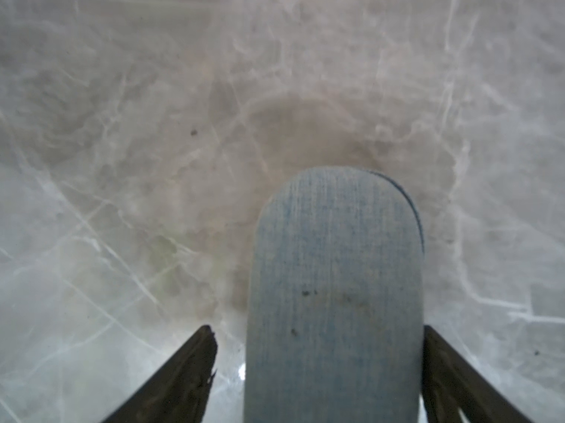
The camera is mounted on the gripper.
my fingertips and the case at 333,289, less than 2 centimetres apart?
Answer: No
